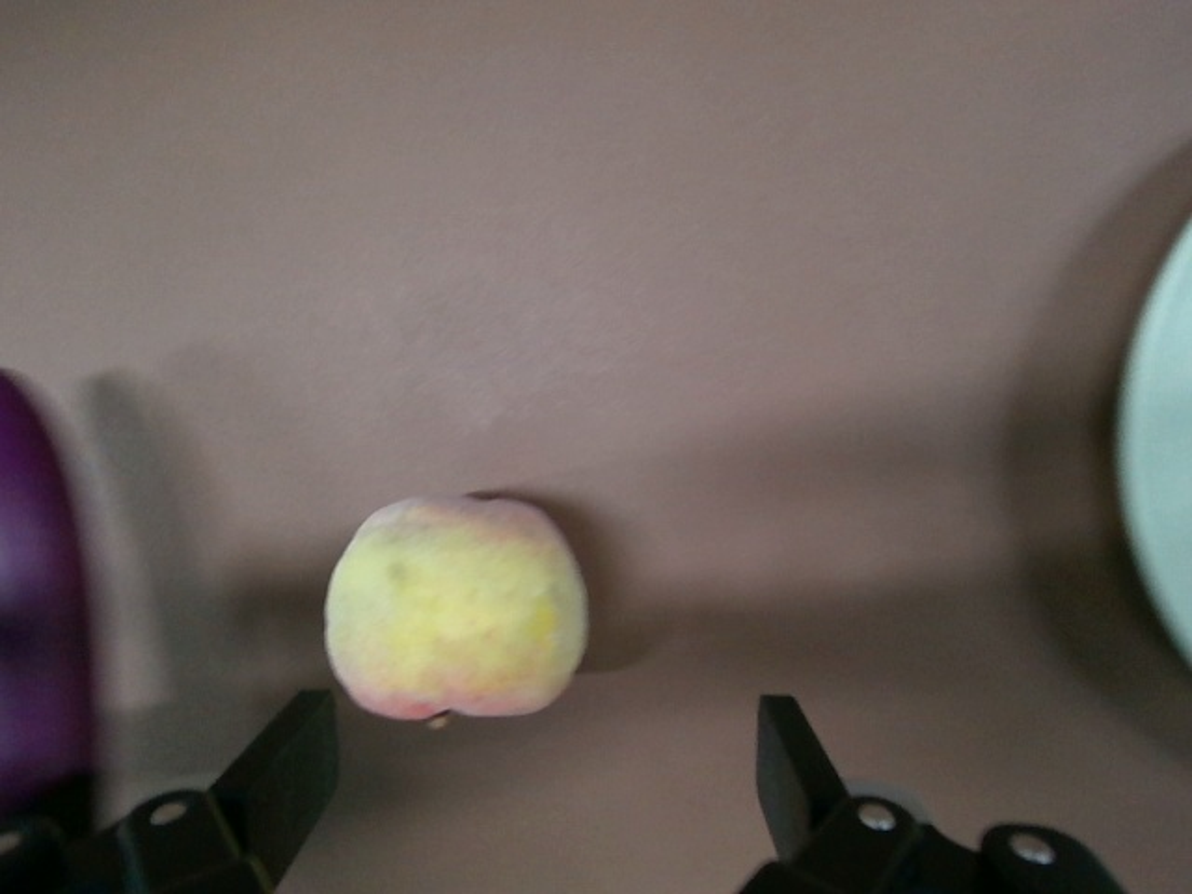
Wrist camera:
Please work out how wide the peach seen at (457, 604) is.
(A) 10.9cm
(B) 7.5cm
(B) 7.5cm

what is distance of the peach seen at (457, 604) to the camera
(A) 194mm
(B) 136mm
(A) 194mm

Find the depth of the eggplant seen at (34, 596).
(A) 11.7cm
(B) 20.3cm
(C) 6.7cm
(B) 20.3cm

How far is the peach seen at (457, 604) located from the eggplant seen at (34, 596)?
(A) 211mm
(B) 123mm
(B) 123mm

